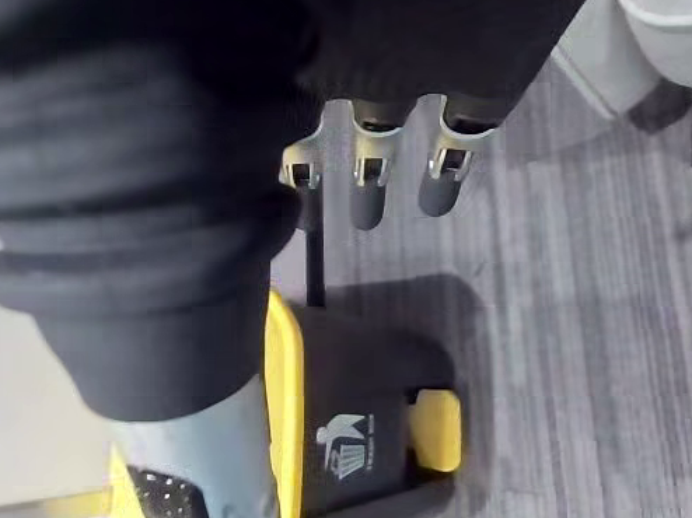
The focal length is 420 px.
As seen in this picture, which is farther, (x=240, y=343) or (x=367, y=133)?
(x=367, y=133)

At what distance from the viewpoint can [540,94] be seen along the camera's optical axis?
704 mm

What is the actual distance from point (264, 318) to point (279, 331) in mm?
329

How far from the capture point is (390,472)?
531mm

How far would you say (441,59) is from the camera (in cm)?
7.6

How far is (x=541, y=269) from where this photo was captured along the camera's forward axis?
0.646m

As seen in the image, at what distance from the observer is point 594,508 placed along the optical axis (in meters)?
0.537

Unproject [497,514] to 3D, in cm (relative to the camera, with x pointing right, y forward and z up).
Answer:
(22.2, 60.6, -37.3)

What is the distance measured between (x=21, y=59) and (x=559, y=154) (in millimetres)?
724

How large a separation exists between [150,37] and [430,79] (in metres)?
0.053

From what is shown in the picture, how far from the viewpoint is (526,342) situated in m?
0.637

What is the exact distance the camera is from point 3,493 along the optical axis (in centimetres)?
43.4

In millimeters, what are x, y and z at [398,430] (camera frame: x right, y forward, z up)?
(70, 558, -230)

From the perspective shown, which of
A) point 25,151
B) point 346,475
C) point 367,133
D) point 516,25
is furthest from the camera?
point 346,475

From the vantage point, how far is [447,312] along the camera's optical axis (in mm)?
731

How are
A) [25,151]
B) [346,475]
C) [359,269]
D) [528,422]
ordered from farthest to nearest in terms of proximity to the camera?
[359,269] > [528,422] > [346,475] > [25,151]

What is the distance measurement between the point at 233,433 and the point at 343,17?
0.194 ft

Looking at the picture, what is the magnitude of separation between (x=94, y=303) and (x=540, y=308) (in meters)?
0.665

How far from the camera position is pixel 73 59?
0.128 ft

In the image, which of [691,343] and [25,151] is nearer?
[25,151]

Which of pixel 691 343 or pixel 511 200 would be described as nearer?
pixel 691 343

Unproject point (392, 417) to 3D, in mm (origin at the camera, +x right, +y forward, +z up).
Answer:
(62, 553, -211)

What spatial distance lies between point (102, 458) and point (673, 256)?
76.0 cm
